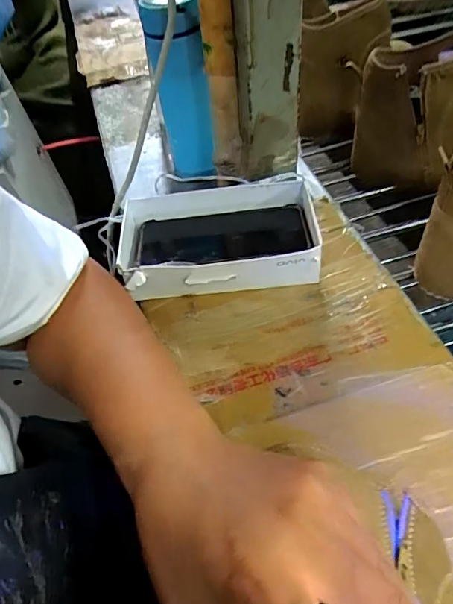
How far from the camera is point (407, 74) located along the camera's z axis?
0.485m

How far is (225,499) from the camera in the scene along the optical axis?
0.620 feet

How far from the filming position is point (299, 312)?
0.420 metres

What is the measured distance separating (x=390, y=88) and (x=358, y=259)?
200mm

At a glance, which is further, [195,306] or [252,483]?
[195,306]

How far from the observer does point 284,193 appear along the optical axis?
466 millimetres

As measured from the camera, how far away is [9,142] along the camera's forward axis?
0.679 metres

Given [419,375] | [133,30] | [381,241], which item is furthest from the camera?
[133,30]

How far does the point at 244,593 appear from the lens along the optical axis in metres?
0.156

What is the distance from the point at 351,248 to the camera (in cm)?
46.2

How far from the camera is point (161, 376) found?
264 mm

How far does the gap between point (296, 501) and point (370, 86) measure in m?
0.468

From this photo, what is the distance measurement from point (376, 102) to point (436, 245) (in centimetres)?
19.6

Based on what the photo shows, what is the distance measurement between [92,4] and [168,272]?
69.0 cm

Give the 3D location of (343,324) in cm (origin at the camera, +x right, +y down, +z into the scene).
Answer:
(10.4, 2.0, 40.6)

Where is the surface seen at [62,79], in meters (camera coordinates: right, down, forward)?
(-0.368, -0.498, 1.021)

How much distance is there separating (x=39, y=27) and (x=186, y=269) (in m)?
1.064

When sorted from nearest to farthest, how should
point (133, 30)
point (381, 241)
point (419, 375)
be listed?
1. point (419, 375)
2. point (381, 241)
3. point (133, 30)

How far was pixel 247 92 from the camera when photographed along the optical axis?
1.350 feet

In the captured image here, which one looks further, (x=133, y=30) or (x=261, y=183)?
(x=133, y=30)

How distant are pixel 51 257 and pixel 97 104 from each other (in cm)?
47.5

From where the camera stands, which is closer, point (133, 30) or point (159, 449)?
point (159, 449)

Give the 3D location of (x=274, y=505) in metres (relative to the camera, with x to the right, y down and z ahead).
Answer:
(0.019, 0.080, 0.179)
